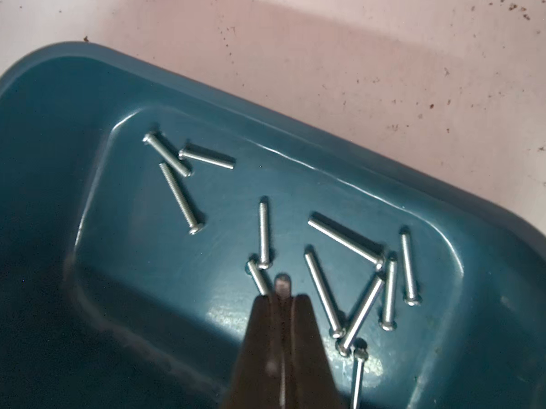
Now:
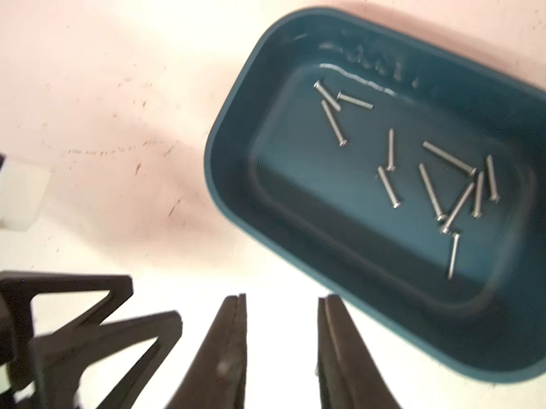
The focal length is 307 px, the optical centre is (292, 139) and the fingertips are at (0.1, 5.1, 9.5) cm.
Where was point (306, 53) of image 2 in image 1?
[118, 90]
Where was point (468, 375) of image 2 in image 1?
out of view
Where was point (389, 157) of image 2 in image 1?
[262, 246]
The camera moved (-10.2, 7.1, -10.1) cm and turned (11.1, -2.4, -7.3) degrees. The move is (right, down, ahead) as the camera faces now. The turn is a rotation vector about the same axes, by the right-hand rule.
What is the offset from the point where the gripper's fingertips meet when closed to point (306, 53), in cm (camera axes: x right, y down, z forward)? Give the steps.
Same point in image 1: (118, 90)
Lens distortion: small
With the camera's turn undone = (118, 90) rotated by (-11.1, 2.4, 7.3) degrees = (141, 130)
Parallax in x = 141 - 306 = -165 px
Pixels from centre = 141 - 292 = -151 px
Depth = (focal length × move right - pixels from centre × move ahead) / parallax = (307 × (-10.2) - (-151) × (-10.1)) / (-165) = (-3131.4 - 1525.1) / (-165) = -4656.5 / (-165) = 28.2 cm
Right of the camera ≈ 1.2 cm
Down from the camera ≈ -7.3 cm
Offset = (right, down, depth) - fingertips = (1.2, -7.3, 28.2) - (0.1, 5.1, 9.5) = (1.1, -12.4, 18.7) cm
Would the fingertips close on that exact spot? no
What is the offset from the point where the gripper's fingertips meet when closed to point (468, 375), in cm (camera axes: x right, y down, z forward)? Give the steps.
Same point in image 1: out of view, so can't triangulate
Depth ≈ 16.8 cm
Right of the camera ≈ 9.7 cm
Down from the camera ≈ 12.1 cm
Offset = (right, down, depth) - fingertips = (9.7, 12.1, 16.8) - (0.1, 5.1, 9.5) = (9.6, 7.0, 7.3) cm
Would the fingertips close on that exact spot? no
